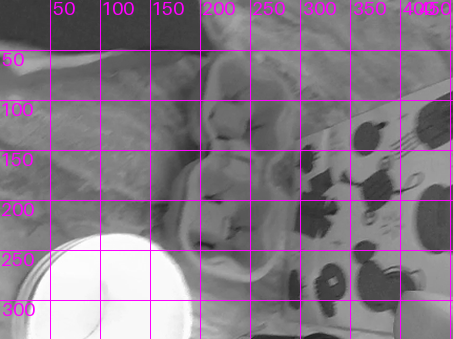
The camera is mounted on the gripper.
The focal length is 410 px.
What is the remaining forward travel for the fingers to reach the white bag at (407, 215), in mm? 214 mm
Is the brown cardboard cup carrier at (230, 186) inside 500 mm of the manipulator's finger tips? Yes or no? yes
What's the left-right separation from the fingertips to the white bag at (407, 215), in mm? 179 mm to the right
